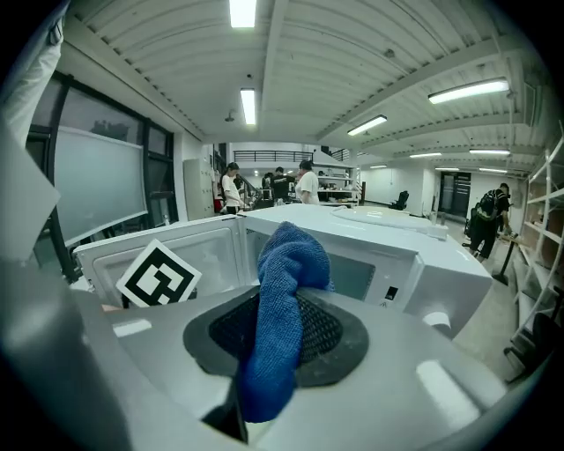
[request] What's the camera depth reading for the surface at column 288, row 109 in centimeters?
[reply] 230
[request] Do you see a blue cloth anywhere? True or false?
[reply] True.
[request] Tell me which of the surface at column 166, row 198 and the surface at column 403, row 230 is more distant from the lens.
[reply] surface at column 166, row 198
